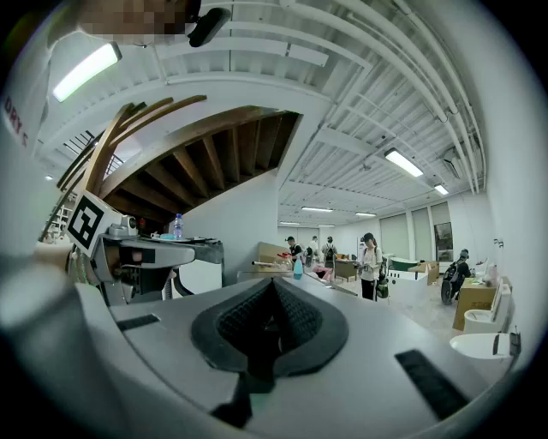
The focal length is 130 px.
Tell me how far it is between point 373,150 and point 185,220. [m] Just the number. 3.19
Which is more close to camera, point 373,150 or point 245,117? point 245,117
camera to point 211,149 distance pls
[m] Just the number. 1.17
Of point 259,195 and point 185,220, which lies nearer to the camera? point 185,220
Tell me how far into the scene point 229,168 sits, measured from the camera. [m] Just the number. 1.71
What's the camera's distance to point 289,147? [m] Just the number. 1.64
